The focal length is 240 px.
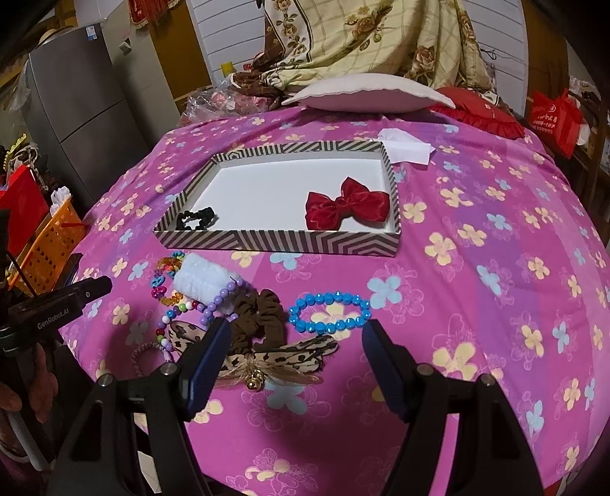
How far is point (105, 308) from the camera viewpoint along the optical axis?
0.27 metres

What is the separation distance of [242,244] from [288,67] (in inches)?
36.17

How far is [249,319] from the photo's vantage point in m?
0.20

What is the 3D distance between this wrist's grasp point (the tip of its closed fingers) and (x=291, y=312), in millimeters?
89

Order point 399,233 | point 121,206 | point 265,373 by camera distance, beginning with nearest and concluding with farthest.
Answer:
point 265,373 → point 399,233 → point 121,206

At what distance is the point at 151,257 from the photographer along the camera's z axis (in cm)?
32.1

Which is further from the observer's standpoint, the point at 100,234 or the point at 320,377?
the point at 100,234

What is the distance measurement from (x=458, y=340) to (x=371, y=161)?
0.32m

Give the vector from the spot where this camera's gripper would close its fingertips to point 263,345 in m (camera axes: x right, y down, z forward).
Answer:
(-0.027, 0.035, 0.058)

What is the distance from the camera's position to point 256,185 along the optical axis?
376 millimetres

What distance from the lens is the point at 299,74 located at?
2.298 ft

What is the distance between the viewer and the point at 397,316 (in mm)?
198

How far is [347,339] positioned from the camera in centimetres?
19.5

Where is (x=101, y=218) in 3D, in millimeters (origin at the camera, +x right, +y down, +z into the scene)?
(-550, -122, 489)

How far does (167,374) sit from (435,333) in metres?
0.21

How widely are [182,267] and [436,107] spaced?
2.616ft

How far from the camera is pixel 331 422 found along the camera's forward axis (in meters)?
0.15

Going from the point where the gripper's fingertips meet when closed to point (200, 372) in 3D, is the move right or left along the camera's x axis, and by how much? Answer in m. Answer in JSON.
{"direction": "left", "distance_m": 0.035}

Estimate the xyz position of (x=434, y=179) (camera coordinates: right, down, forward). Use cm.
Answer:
(22.2, -12.8, 30.6)

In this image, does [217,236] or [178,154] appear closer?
[217,236]

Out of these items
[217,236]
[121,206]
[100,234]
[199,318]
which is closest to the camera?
[199,318]

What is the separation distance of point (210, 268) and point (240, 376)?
11.1cm

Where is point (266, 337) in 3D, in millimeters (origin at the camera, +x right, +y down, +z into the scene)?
(-24, 66, 195)

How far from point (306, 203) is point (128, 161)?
1.46 m

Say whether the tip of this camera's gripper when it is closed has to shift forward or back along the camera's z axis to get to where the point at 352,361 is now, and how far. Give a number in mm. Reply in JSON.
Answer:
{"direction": "forward", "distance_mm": 53}

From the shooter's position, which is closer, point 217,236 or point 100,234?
point 217,236

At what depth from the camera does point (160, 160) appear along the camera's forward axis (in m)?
0.62
